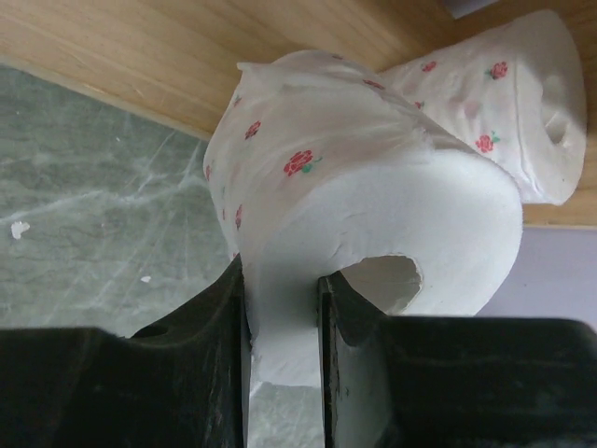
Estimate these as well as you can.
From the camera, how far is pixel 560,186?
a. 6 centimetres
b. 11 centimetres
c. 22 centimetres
c

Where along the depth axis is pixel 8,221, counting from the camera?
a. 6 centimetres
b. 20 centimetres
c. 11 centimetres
b

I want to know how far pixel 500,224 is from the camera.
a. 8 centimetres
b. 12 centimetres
b

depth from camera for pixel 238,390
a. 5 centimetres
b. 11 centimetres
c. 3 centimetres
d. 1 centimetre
b

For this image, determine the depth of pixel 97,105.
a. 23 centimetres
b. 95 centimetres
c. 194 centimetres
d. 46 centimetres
a

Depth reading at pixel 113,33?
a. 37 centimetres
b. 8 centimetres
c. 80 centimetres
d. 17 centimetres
d

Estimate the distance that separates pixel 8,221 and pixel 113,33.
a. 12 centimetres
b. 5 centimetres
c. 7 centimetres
a

